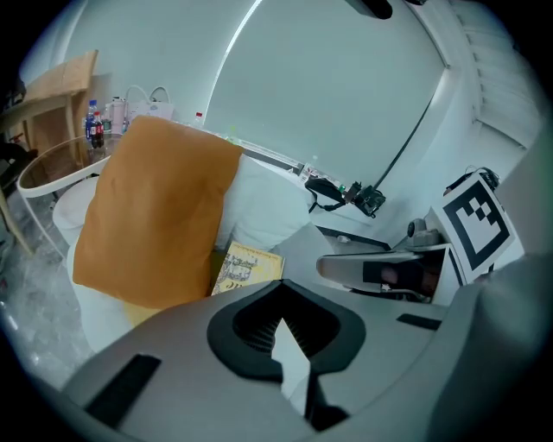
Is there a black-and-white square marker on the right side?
Yes, there is.

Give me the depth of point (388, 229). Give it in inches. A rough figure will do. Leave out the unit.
59

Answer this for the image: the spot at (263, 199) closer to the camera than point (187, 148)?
No.

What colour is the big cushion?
The big cushion is an orange-brown colour.

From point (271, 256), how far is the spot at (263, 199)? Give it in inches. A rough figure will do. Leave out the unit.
8

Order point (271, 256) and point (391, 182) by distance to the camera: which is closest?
point (271, 256)

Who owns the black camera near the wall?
I can't tell from the photo who owns the camera.

